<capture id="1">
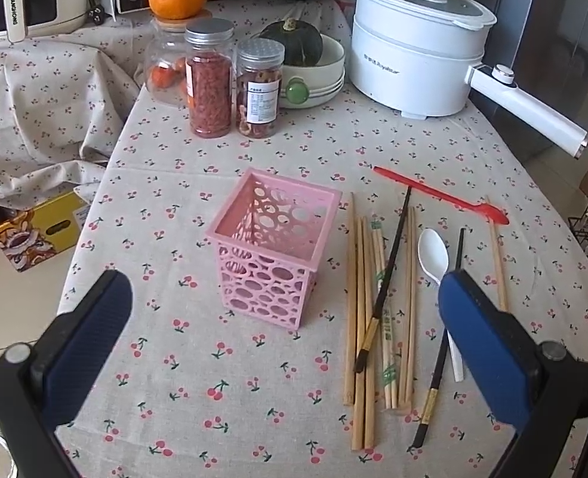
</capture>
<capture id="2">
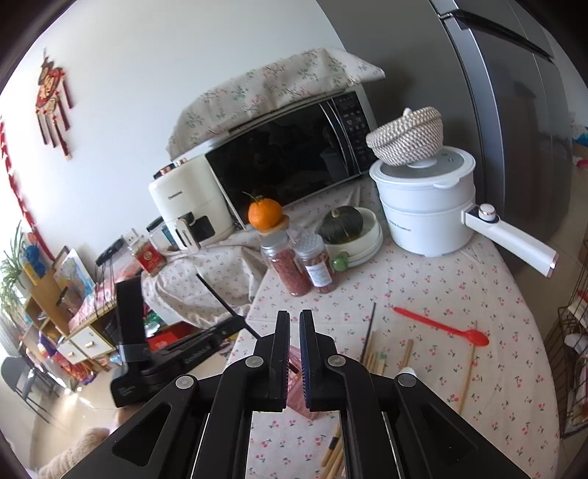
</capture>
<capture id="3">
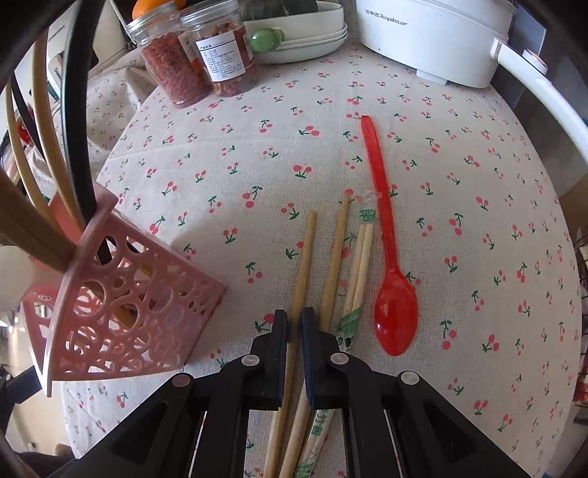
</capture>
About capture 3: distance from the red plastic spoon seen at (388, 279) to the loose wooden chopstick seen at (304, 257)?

roughly 2.0 inches

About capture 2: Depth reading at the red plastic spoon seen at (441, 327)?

roughly 11.9 inches

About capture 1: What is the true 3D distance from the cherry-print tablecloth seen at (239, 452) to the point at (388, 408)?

roughly 4.6 inches

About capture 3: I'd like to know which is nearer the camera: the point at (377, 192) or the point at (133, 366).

the point at (133, 366)

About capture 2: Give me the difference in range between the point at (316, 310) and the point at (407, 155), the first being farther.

roughly 4.1 inches

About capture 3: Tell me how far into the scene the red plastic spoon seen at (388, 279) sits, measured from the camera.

roughly 4.8 inches

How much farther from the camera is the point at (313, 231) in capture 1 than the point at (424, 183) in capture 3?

6.3 inches

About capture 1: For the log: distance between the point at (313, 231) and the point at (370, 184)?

roughly 6.3 inches

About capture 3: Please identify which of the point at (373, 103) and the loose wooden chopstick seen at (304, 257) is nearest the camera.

the loose wooden chopstick seen at (304, 257)

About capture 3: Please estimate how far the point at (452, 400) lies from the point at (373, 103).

roughly 10.0 inches

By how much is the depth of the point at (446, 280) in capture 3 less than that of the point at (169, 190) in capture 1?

10.7 inches

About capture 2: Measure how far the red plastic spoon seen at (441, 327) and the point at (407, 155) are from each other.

roughly 12.2 inches

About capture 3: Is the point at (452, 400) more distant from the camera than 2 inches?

yes

